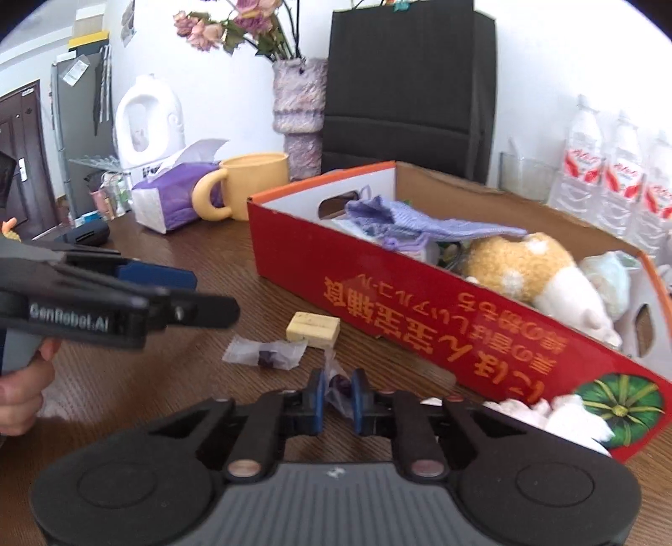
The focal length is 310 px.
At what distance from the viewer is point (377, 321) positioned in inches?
7.83

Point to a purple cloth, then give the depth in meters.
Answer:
(420, 221), 0.195 meters

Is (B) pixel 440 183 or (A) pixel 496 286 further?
(B) pixel 440 183

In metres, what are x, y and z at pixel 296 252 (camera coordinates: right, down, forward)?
(-0.030, -0.036, 0.221)

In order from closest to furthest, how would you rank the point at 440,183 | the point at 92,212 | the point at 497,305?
the point at 497,305, the point at 440,183, the point at 92,212

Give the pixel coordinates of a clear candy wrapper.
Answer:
[269, 355]

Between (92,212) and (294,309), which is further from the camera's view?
(92,212)

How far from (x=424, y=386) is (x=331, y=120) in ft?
1.46

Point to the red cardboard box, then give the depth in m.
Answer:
[420,318], 0.173 m

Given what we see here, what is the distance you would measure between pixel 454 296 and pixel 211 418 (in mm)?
123

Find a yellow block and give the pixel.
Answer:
(313,330)

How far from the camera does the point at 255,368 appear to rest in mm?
189

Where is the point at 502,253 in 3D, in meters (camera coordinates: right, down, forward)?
(0.125, -0.038, 0.212)

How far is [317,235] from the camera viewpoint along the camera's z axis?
0.644ft

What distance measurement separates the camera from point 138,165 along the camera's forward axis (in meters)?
0.38

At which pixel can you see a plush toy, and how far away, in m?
(524, 269), 0.206 m

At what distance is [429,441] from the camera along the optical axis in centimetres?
6.6

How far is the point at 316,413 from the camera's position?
0.09m

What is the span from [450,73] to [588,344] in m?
0.35

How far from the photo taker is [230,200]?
377mm

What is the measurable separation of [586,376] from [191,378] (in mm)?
224

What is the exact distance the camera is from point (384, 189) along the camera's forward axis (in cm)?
37.6
